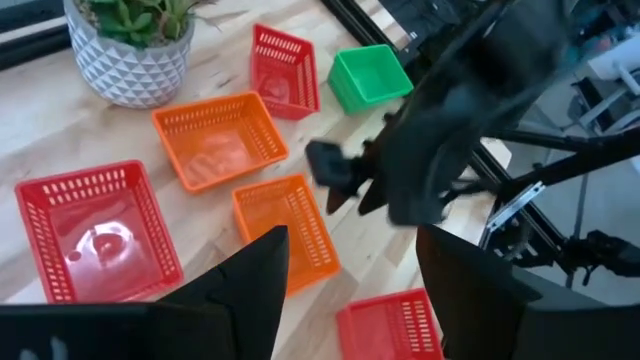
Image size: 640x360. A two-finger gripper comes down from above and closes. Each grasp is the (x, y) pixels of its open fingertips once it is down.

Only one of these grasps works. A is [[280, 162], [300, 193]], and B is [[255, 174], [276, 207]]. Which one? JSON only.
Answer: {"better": "B", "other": "finger_hits_object"}

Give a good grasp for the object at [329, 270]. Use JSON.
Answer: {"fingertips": [[274, 202], [276, 174]]}

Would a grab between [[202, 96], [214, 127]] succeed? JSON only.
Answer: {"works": true}

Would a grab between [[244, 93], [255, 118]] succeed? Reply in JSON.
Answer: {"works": false, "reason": "slips"}

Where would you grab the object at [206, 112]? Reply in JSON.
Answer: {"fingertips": [[212, 93], [220, 125]]}

